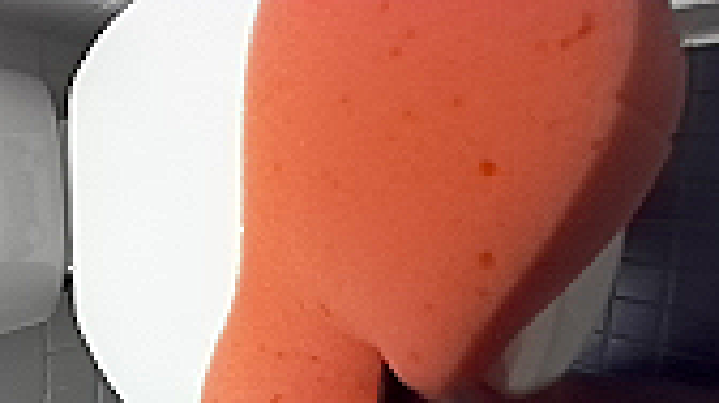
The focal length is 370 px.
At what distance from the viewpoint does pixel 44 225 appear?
472 millimetres

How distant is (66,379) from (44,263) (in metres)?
0.343

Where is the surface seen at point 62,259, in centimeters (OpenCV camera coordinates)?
(-38.1, 7.2, 49.2)

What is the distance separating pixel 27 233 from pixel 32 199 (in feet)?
0.141

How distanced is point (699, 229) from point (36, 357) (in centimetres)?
104.0

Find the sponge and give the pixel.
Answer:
(430, 182)

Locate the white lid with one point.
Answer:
(151, 216)

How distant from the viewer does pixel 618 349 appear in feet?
1.705

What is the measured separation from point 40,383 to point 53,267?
0.324 metres

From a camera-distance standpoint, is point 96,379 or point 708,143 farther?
point 96,379

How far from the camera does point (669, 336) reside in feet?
1.601

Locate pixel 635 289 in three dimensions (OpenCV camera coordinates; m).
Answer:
(0.398, 0.117, 0.515)

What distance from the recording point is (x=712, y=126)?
0.470 metres

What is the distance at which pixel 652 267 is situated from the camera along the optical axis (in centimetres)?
50.7

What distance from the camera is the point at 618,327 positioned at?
0.520 m

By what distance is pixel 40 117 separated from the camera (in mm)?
477

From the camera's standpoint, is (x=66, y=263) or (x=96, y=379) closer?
(x=66, y=263)

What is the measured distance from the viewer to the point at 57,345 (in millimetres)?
671
